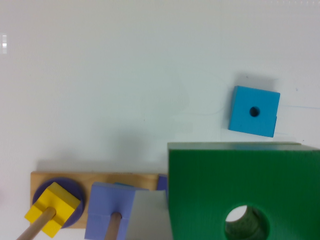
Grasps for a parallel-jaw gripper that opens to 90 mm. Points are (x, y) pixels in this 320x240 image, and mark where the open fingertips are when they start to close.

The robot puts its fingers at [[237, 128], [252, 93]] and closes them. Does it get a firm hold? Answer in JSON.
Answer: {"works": false, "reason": "too_narrow"}

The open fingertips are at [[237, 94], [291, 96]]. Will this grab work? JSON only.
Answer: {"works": false, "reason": "finger_hits_object"}

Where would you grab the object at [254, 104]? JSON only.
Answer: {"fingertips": [[224, 106], [278, 116]]}

